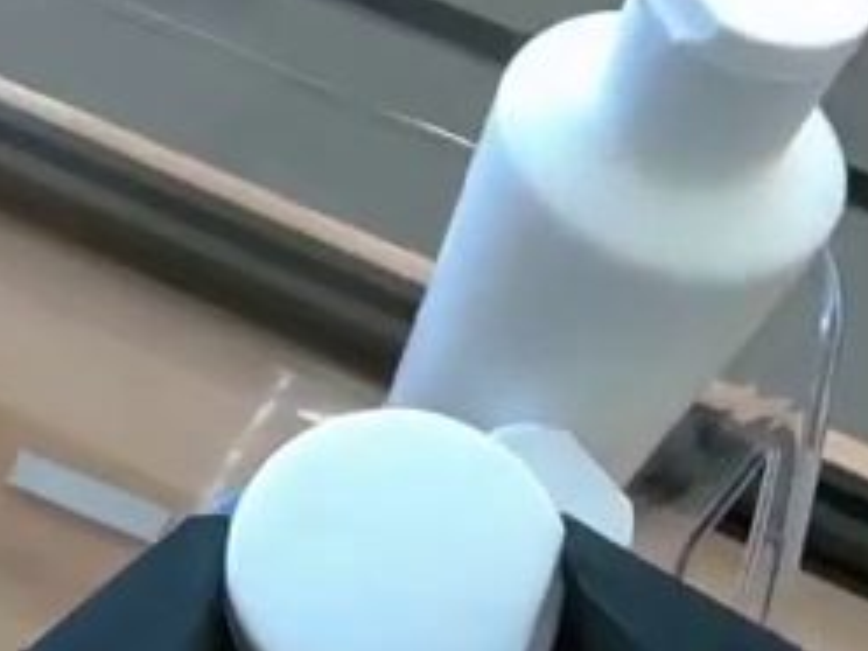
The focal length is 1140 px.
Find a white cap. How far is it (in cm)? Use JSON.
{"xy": [393, 533], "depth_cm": 9.3}
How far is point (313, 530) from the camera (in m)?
0.093
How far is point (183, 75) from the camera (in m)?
1.516
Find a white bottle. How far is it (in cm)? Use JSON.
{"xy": [652, 194], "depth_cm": 14.3}
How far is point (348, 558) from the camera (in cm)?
9.1
